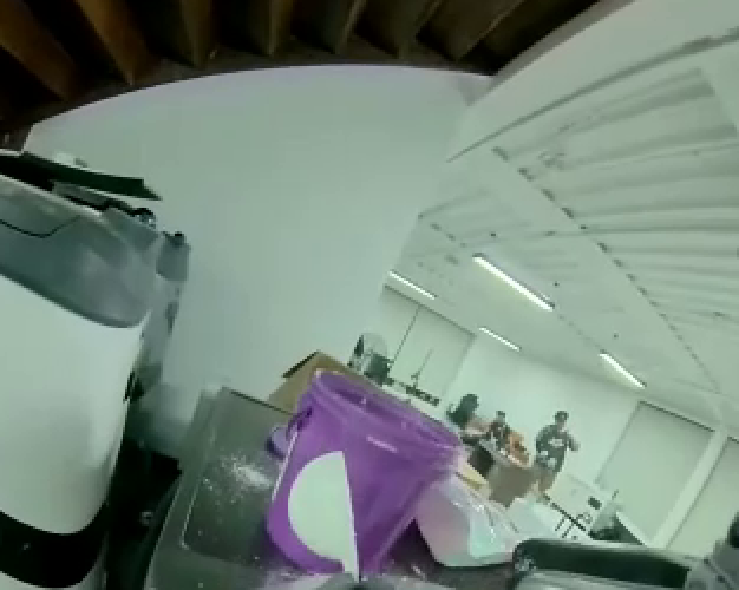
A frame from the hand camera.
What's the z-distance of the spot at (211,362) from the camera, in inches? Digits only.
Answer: 58.3
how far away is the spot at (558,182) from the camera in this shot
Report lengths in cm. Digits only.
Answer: 242.4
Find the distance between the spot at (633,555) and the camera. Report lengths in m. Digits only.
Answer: 0.140
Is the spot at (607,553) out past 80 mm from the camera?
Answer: Yes.
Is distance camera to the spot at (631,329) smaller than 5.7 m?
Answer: Yes.
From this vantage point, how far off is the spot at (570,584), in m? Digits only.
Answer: 0.100
